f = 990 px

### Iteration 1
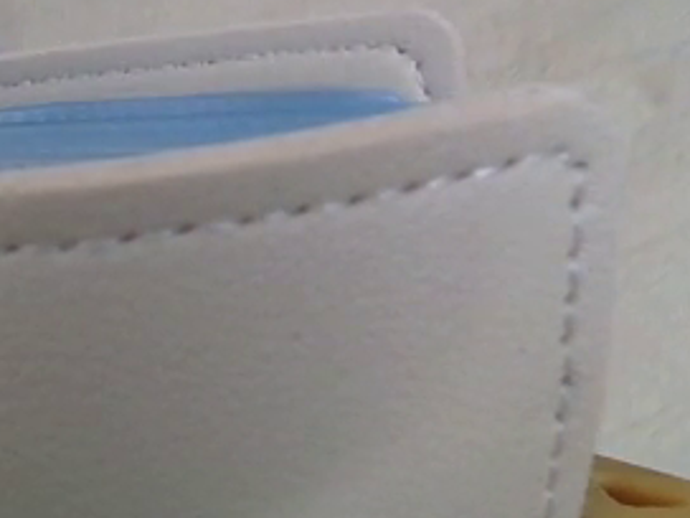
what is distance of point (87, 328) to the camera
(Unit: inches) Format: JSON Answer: {"value_in": 2}
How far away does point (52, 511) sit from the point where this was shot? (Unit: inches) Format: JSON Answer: {"value_in": 2}

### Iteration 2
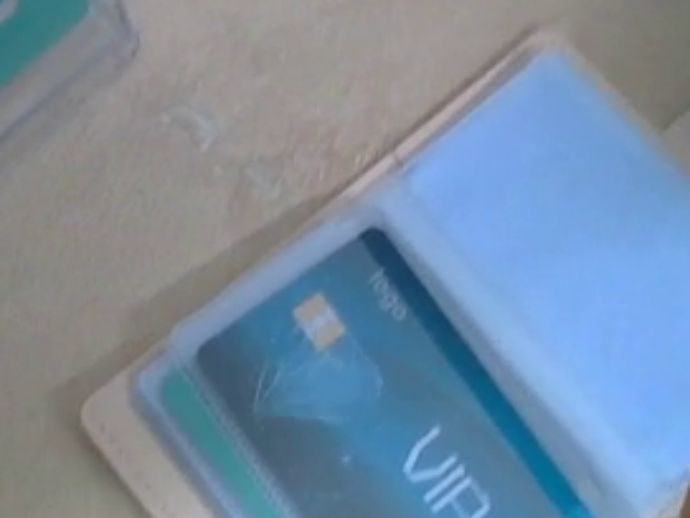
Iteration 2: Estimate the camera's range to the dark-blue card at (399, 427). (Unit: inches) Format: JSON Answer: {"value_in": 9}
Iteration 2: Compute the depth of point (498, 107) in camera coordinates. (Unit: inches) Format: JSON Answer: {"value_in": 10}
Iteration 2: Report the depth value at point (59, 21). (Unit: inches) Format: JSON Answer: {"value_in": 9}
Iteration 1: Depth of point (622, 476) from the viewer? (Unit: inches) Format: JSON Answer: {"value_in": 4}
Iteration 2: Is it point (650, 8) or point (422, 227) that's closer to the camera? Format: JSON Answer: {"value": "point (422, 227)"}
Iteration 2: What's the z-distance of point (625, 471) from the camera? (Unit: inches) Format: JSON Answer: {"value_in": 10}
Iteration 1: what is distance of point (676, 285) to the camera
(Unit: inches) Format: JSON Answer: {"value_in": 9}
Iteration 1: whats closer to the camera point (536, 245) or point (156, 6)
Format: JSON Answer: {"value": "point (536, 245)"}
